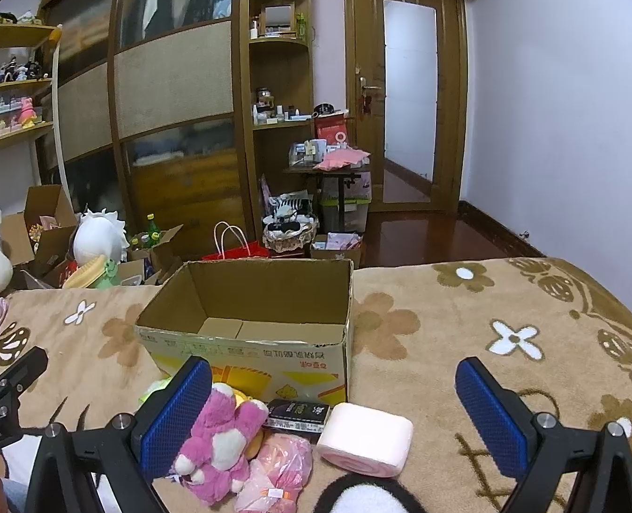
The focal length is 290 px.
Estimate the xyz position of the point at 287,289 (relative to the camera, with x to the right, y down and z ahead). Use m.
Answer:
(-0.039, 0.044, 0.388)

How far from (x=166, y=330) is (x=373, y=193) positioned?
6.232 feet

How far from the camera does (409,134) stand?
188.4cm

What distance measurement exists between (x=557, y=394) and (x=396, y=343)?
9.23 inches

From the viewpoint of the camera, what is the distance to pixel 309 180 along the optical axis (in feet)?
5.31

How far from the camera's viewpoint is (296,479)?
0.658 ft

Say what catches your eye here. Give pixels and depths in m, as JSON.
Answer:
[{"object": "pink packet", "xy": [274, 490], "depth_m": 0.191}, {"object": "pink plush bear", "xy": [221, 438], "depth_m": 0.197}, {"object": "open cardboard box", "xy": [251, 321], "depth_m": 0.430}, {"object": "black flat box", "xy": [298, 415], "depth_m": 0.249}, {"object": "pink swirl-roll cushion", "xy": [366, 438], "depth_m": 0.206}]

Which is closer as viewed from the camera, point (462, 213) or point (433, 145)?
point (433, 145)

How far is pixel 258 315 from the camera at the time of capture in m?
0.42

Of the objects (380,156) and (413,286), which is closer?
(413,286)

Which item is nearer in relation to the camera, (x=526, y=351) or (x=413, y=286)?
(x=526, y=351)

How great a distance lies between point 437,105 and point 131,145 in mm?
1985

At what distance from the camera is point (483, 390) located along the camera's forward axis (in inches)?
2.98

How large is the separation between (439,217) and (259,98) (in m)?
1.53

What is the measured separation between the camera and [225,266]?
0.39 meters

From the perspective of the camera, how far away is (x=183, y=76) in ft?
3.46

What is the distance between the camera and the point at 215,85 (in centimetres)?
110.2

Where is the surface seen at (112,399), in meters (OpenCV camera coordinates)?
(-0.291, 0.192, 0.293)
